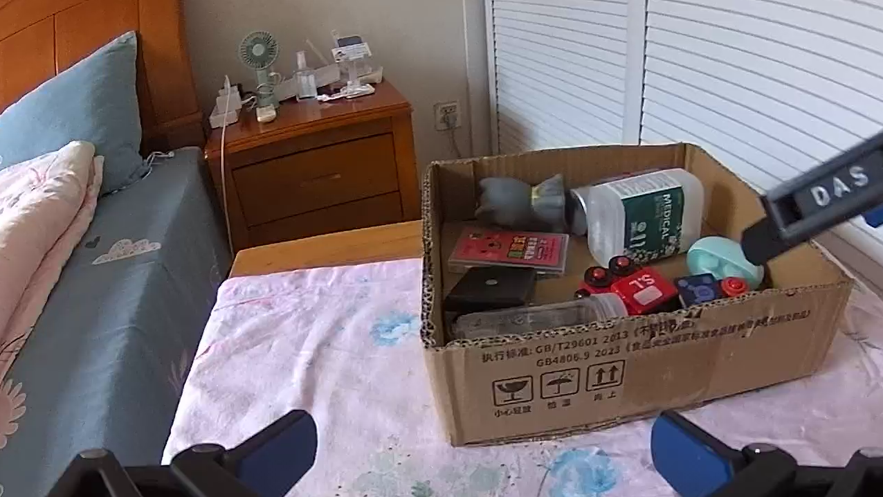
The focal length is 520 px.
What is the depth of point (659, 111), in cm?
76.6
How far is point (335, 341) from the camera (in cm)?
36.0
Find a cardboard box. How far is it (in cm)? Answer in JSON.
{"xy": [584, 376], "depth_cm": 25.5}
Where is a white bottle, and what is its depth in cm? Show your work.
Pixel: (645, 217)
Endpoints: (637, 175), (654, 259)
Apparent size = √((654 - 637)² + (259 - 175)²) = 86 px
Real size ≈ 6.4 cm
Distance from the camera = focal length · real size / apparent size = 520 · 6.4 / 86 = 38.7 cm
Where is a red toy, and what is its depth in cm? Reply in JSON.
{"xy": [645, 292], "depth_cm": 31.3}
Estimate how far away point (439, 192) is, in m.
0.45
